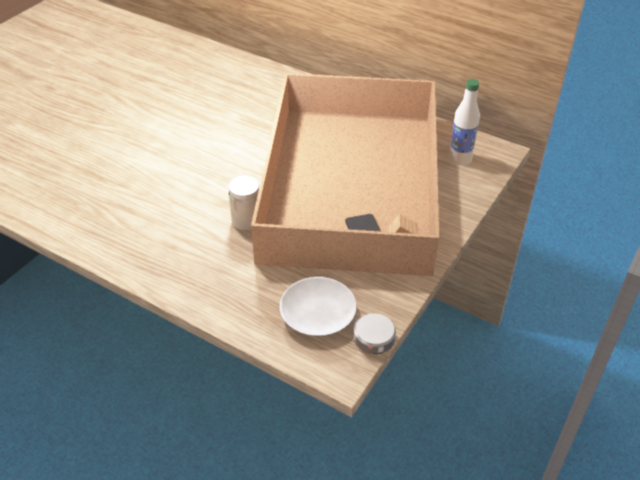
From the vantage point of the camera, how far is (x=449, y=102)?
2234 mm

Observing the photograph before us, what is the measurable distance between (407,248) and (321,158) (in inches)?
17.90

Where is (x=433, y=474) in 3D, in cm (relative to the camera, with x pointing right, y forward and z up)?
(33.9, 229.7, -70.1)

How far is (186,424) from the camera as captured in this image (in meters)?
2.417

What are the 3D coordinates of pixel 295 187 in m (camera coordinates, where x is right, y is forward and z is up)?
(-0.061, 1.911, 0.131)

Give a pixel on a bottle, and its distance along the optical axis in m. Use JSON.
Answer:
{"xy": [465, 126], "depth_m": 1.895}

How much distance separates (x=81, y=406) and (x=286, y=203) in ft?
3.607

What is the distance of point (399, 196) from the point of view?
188.8cm

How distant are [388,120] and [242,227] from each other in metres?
0.575

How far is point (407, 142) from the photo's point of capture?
2044mm

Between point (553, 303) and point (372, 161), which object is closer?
point (372, 161)

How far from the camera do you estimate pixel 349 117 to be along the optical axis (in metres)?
2.124

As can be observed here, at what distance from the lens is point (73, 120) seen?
6.941ft

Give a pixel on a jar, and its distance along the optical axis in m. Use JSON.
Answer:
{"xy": [243, 201], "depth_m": 1.737}

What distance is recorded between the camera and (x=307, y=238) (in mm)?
1654

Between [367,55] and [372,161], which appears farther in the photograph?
[367,55]

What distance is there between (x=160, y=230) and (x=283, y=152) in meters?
0.405

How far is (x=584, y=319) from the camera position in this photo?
2.727m

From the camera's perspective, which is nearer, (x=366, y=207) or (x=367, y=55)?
(x=366, y=207)
